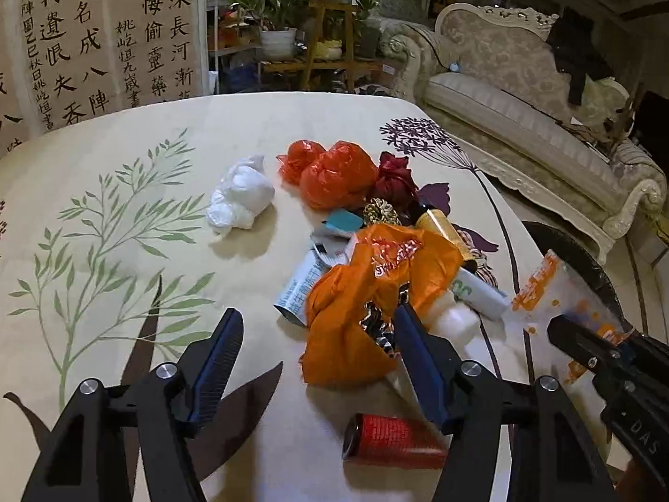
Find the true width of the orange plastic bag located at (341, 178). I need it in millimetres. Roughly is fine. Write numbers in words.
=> Fifty-five millimetres.
